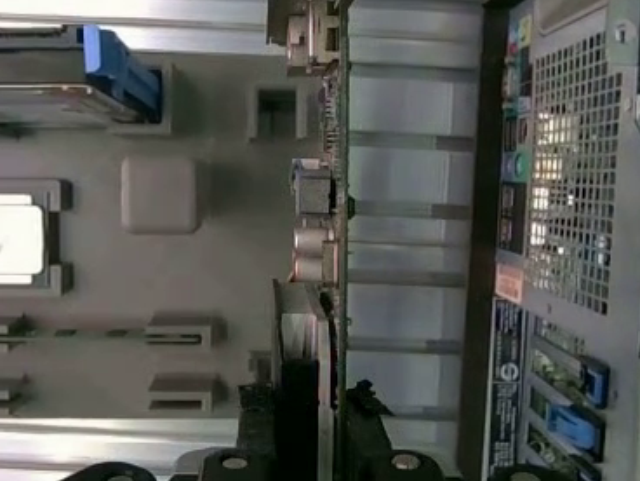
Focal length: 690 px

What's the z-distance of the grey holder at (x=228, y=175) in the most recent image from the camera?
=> Around 0.388 metres
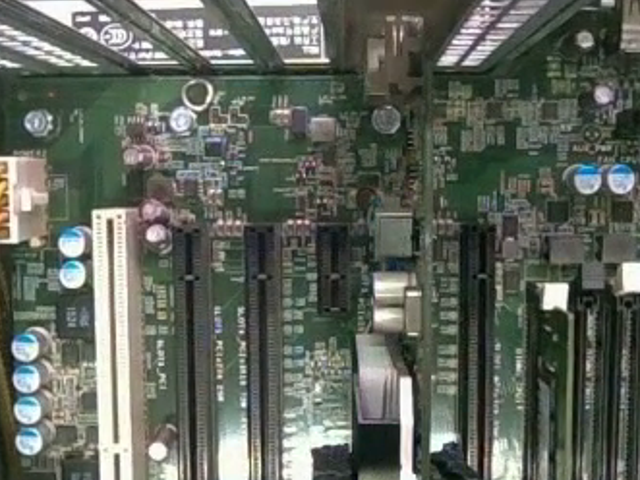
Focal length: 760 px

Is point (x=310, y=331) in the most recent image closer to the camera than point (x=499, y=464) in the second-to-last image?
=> Yes
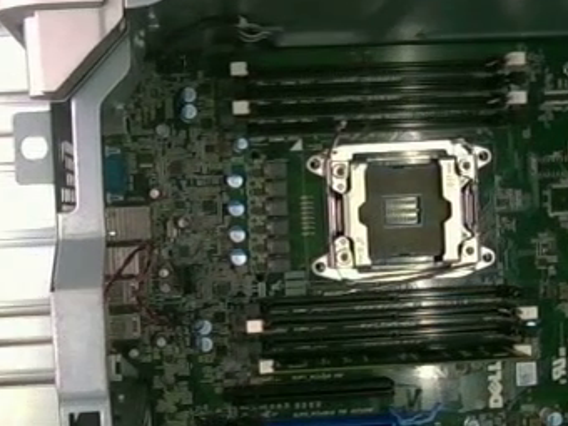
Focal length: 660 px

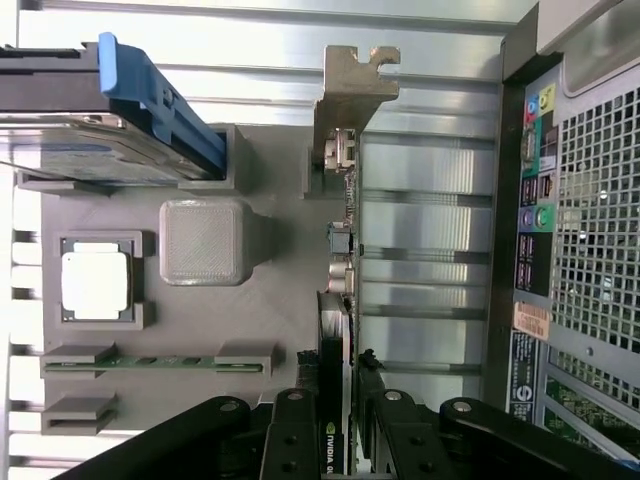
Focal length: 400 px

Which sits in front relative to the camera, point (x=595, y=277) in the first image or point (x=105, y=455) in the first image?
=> Point (x=595, y=277) in the first image
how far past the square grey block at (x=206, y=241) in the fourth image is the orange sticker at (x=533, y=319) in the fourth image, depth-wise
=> Around 0.106 metres
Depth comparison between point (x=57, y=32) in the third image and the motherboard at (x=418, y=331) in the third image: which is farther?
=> The motherboard at (x=418, y=331) in the third image
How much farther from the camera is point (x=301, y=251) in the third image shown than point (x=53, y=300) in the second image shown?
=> 0.138 metres
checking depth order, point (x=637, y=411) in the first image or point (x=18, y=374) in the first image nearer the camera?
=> Point (x=637, y=411) in the first image
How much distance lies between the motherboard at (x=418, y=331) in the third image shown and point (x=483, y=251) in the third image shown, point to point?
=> Around 0.057 metres
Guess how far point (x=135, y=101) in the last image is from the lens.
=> Around 0.125 metres
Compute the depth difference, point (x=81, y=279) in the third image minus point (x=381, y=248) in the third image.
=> Around -0.164 metres
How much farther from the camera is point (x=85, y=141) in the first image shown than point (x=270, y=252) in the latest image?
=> 0.110 metres
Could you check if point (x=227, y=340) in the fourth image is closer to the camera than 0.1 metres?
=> No
